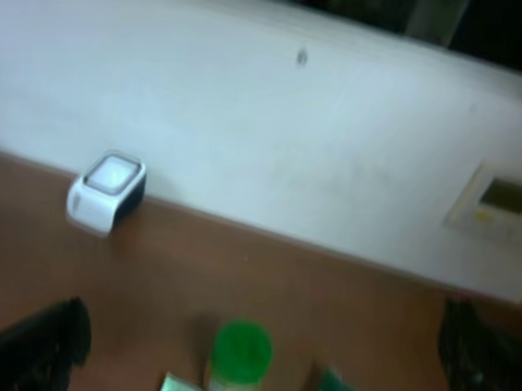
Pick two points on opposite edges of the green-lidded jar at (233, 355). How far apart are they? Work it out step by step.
Physical size ≈ 6.3 cm
Opposite edges: (212, 355), (271, 355)
Size in pixels = 271 - 212 = 59 px
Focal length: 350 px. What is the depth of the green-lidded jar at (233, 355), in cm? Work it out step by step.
Depth = focal length · physical size / size in pixels = 350 · 6.3 / 59 = 37.4 cm
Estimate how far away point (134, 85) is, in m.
0.609
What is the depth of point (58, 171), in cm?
71.1
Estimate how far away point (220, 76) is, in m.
0.580
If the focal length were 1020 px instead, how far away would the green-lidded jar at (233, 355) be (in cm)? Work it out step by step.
Depth = focal length · physical size / size in pixels = 1020 · 6.3 / 59 = 108.9 cm
